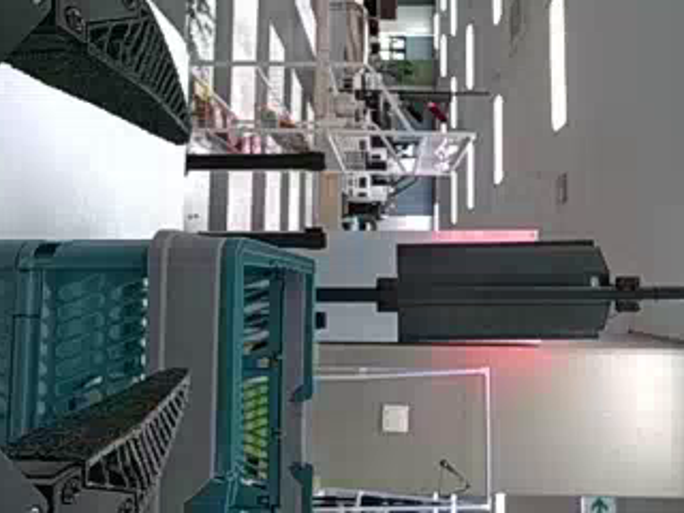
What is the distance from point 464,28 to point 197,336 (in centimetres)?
693.5

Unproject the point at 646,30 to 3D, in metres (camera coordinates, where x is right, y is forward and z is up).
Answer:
(2.021, 2.914, 1.500)

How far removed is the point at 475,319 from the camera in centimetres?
155.1

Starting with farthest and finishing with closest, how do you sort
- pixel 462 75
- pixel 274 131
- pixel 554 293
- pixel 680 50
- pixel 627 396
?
pixel 462 75, pixel 680 50, pixel 627 396, pixel 274 131, pixel 554 293

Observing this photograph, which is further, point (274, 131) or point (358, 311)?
point (358, 311)

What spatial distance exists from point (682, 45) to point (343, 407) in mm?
2814

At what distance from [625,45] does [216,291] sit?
388.4cm

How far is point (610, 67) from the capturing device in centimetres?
335.4

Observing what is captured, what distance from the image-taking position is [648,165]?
9.212 ft

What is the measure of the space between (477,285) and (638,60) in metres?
2.606

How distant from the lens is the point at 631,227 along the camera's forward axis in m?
2.932

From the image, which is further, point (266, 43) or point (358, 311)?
point (266, 43)

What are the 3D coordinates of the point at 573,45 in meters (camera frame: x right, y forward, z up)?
(2.084, 4.001, 1.896)

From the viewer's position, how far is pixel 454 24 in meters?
6.222

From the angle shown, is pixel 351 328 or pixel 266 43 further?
pixel 266 43

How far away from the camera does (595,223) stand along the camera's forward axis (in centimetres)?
342.2

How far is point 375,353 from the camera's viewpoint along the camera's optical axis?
7.507ft

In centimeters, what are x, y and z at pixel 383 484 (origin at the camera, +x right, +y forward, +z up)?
(20.3, 223.3, -110.6)

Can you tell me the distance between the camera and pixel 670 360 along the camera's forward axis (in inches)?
83.31

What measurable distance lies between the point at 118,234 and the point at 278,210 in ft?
13.957

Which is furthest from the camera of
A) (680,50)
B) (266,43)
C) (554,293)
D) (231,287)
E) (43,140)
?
(266,43)

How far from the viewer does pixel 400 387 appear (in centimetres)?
225.8

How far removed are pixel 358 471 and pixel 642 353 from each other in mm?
1492
